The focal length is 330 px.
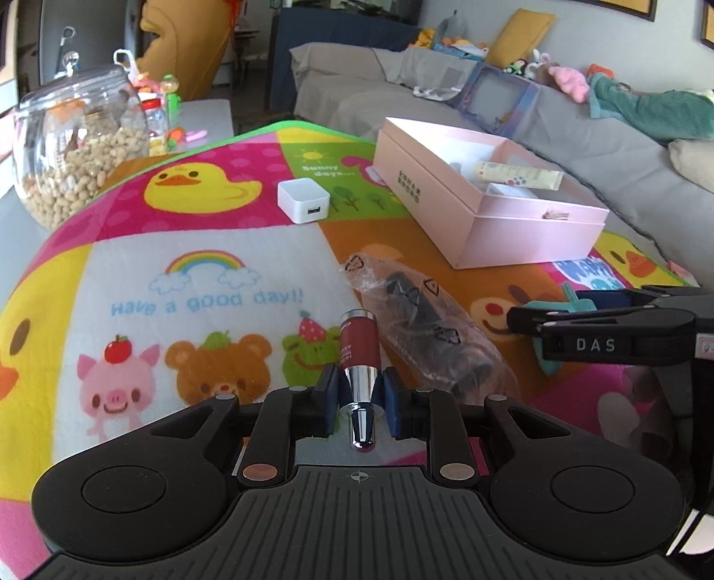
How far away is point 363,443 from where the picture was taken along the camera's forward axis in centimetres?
12.0

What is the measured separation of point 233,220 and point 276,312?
114 millimetres

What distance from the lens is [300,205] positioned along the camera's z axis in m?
0.264

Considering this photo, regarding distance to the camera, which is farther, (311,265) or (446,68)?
(446,68)

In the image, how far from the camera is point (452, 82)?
1.378 metres

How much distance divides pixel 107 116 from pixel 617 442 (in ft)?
2.413

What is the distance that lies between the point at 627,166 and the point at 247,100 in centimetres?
289.3

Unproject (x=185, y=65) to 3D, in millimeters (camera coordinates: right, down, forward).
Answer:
(-960, -1275, 1361)

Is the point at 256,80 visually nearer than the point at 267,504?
No

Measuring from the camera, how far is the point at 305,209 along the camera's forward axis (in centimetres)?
26.8

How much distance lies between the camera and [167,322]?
6.85 inches

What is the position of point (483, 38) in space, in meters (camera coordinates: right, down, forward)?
(0.700, -1.409, 1.346)

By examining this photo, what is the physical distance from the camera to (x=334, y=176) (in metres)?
0.359

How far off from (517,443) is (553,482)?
15 millimetres

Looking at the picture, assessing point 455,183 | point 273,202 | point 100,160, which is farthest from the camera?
point 100,160

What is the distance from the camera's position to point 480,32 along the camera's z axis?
1.348m

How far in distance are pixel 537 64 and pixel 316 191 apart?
135.6cm

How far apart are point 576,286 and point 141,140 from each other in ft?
2.158

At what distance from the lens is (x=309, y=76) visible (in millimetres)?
1633

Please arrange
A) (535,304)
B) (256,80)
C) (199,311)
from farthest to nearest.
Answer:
(256,80)
(535,304)
(199,311)

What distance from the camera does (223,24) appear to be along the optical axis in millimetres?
1283

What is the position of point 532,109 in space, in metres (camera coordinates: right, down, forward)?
(0.668, -0.699, 1.000)

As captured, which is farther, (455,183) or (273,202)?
(273,202)
